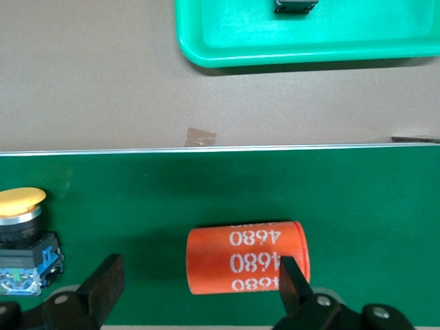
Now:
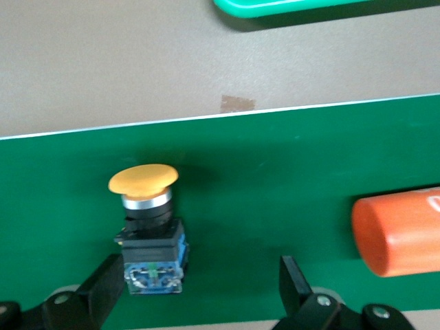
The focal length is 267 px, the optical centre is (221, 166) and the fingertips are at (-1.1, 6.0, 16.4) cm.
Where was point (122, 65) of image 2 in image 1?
[105, 96]
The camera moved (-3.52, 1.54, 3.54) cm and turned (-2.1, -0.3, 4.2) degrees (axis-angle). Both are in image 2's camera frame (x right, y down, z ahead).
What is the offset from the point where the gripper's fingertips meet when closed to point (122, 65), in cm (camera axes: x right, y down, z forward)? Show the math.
Same point in image 1: (105, 96)
Lens distortion: small
With the camera's turn undone = (105, 96) rotated by (2.1, 0.3, -4.2) degrees = (100, 94)
Parallax in y = 94 - 65 = 29 px
Pixels from centre = 94 - 166 = -72 px
Depth = (focal length * move down - pixels from centre * move ahead) / parallax = (267 * 1.54 - (-72) * 3.54) / 29 = (411.18 - (-254.88)) / 29 = 666.06 / 29 = 23.0 cm
Right of the camera = (x - centre x) * depth / focal length = (122 - 221) * 23.0 / 267 = -8.5 cm
Down from the camera = (y - centre y) * depth / focal length = (65 - 166) * 23.0 / 267 = -8.7 cm
Offset = (right, down, depth) - fingertips = (-8.5, -8.7, 23.0) - (-1.1, 6.0, 16.4) = (-7.4, -14.7, 6.6) cm
If I closed now, would that point be between the fingertips? no
